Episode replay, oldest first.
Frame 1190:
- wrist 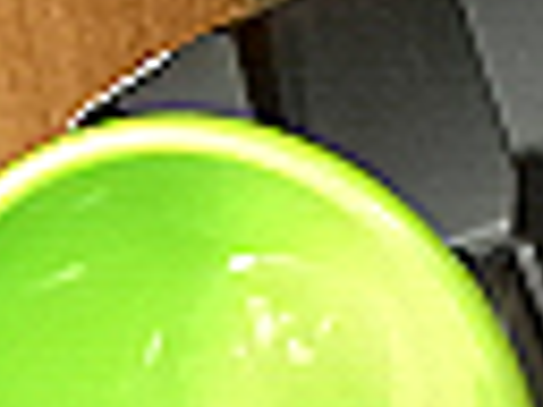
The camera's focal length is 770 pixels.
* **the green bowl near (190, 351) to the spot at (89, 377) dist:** 2.1 cm
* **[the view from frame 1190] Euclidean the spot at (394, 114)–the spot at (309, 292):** 41.8 cm
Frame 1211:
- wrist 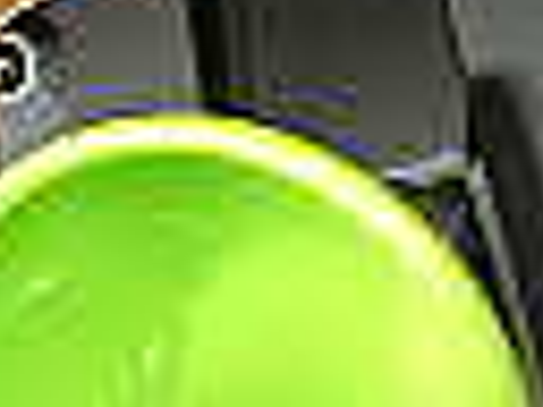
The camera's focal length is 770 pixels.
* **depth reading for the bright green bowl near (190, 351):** 17.1 cm
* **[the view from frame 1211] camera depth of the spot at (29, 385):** 16.8 cm
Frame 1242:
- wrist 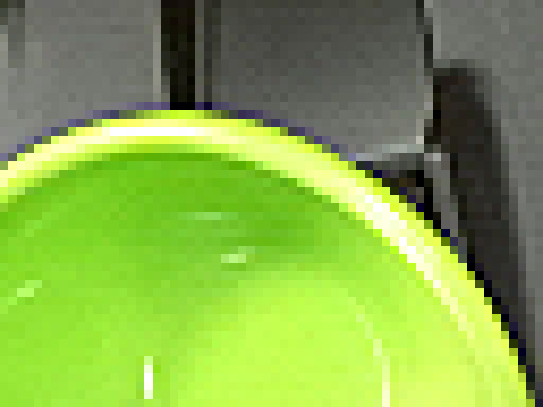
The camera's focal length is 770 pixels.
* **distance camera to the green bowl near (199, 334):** 16.7 cm
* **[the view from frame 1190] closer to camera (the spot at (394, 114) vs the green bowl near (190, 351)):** the green bowl near (190, 351)
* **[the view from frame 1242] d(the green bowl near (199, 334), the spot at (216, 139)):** 5.5 cm
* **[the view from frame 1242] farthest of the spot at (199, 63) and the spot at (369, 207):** the spot at (199, 63)
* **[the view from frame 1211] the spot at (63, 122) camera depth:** 64.2 cm
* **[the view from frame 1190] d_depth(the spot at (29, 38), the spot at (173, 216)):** 100.7 cm
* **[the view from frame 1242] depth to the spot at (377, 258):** 13.9 cm
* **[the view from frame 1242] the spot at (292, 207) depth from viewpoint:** 14.3 cm
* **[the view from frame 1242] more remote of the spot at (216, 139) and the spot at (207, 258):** the spot at (207, 258)
